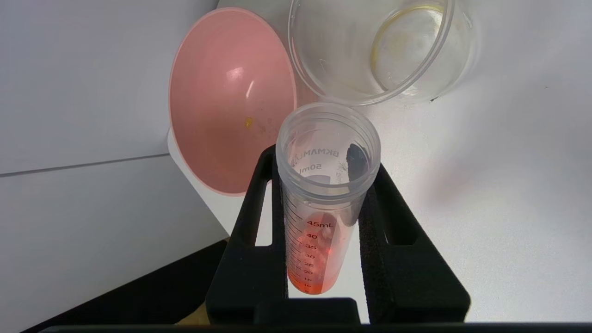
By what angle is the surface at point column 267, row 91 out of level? approximately 7°
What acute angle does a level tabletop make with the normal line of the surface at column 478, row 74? approximately 90°
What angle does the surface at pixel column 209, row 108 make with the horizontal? approximately 65°
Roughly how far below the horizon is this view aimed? approximately 54°
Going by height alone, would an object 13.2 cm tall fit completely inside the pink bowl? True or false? false
